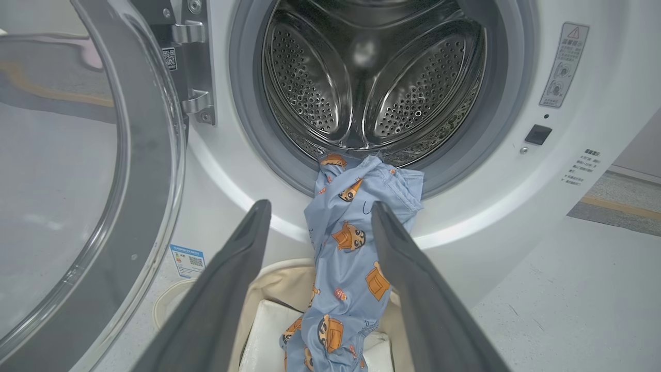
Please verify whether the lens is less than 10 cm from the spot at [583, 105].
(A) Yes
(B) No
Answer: (B)
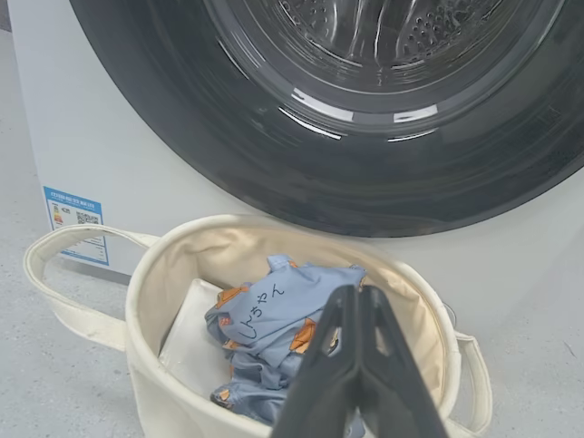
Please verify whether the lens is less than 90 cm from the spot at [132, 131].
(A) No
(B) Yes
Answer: (B)
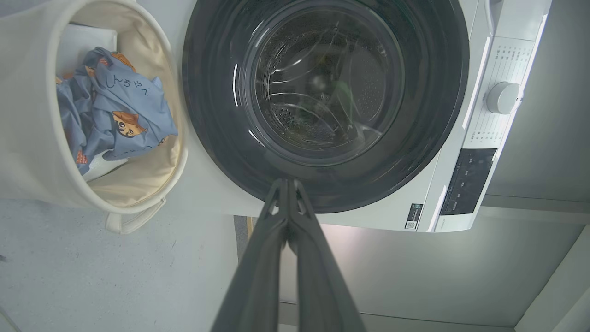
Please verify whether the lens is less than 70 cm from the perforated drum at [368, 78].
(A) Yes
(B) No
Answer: (A)
